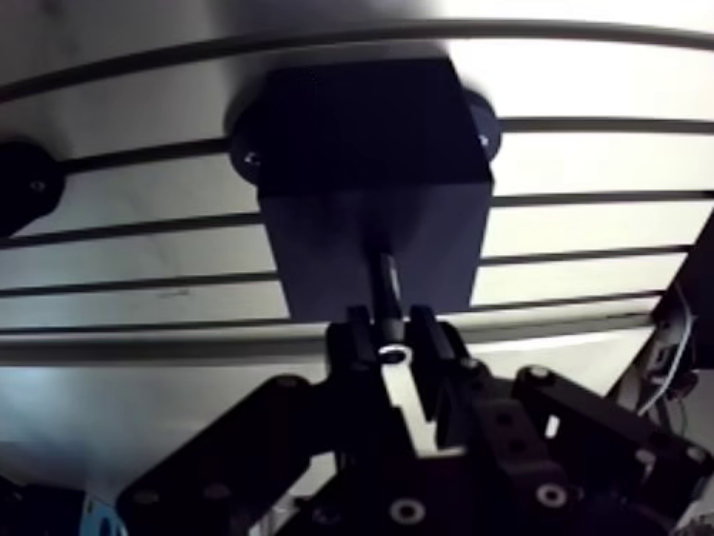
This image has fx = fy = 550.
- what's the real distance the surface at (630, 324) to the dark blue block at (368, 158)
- 293 mm or so.
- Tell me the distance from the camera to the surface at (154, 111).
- The surface at (154, 111) sits about 219 mm away.
